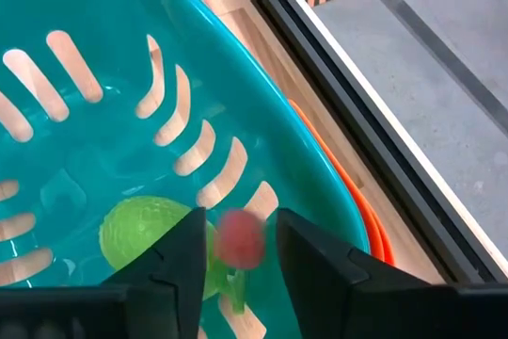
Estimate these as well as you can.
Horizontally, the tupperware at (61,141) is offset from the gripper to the left.
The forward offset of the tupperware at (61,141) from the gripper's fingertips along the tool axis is 10.6 centimeters.
